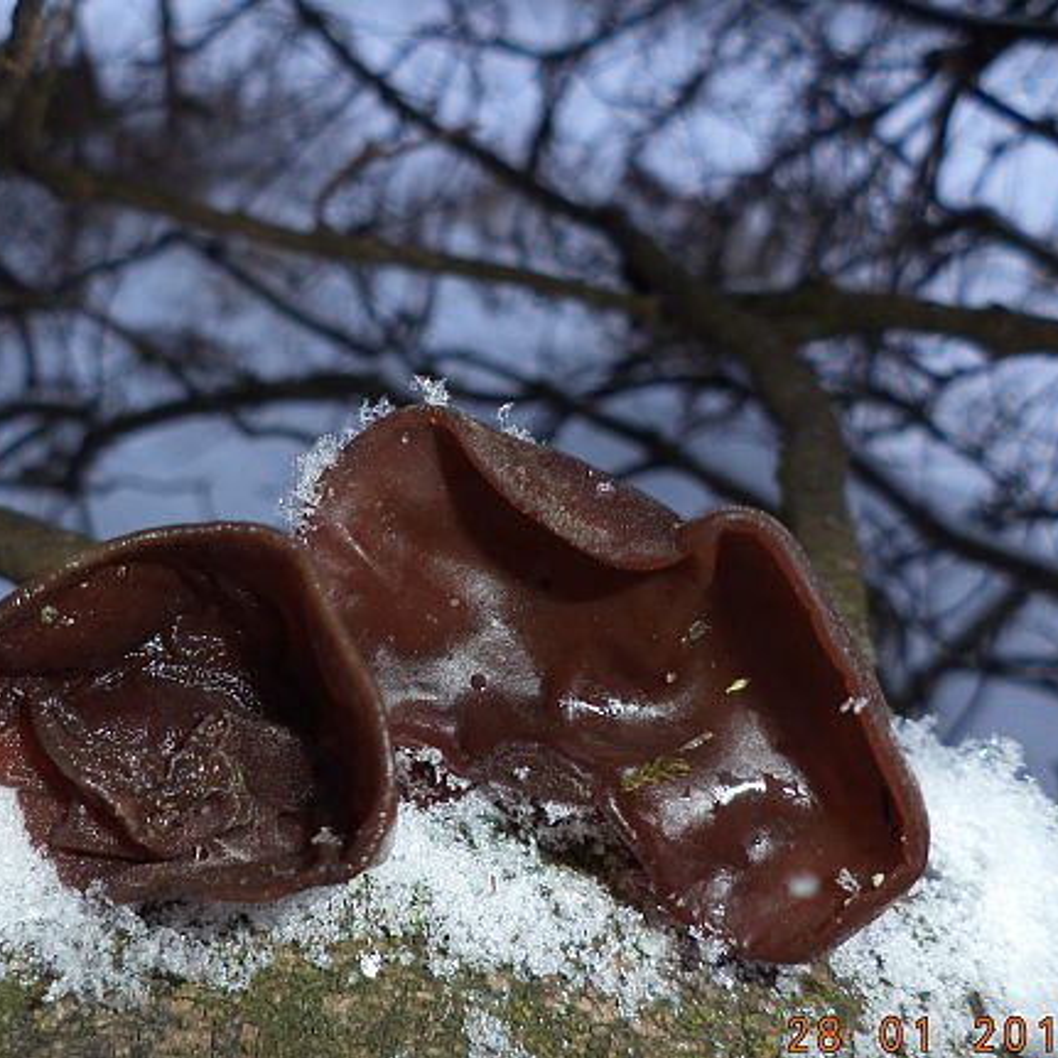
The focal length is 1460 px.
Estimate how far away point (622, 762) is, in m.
0.119
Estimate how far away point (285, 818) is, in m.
0.114
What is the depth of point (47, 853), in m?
0.114
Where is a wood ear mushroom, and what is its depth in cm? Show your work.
Pixel: (627, 673)
Edge pixels: (337, 462), (907, 884)
Span in the image = sqrt((907 - 337)^2 + (884 - 462)^2) = 709 px
Actual span ≈ 5.7 cm
Distance from the camera = focal length * actual span / span in the image = 1460 * 5.7 / 709 = 11.7 cm
